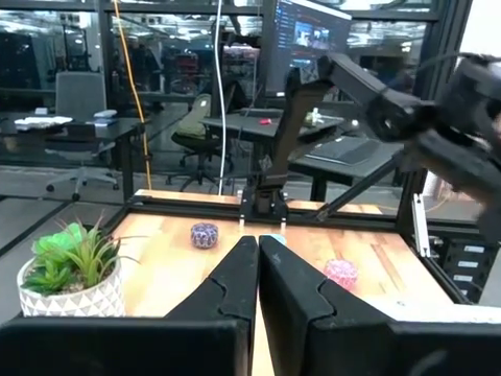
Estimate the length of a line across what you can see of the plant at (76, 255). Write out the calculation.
True size ≈ 11.2 cm
Edges: (33, 262), (118, 250)
Apparent size = √((118 − 33)² + (262 − 250)²) = 86 px
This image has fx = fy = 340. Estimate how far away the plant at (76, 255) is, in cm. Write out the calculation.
Depth = focal length × true size ÷ apparent size = 340 × 11.2 ÷ 86 = 44.3 cm
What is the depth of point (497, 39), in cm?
294.9
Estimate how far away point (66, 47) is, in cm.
349.3
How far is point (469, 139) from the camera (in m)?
0.402
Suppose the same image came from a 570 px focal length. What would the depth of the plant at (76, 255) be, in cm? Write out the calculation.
Depth = focal length × true size ÷ apparent size = 570 × 11.2 ÷ 86 = 74.2 cm
